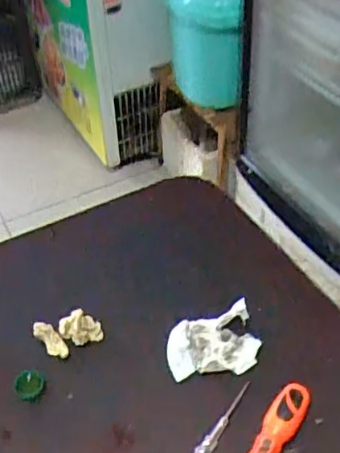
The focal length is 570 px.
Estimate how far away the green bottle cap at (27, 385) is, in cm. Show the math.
Opposite edges: (13, 385), (45, 385)
True size ≈ 3.6 cm
Size in the image = 45 - 13 = 32 px
Depth = focal length * true size / size in the image = 570 * 3.6 / 32 = 64.1 cm
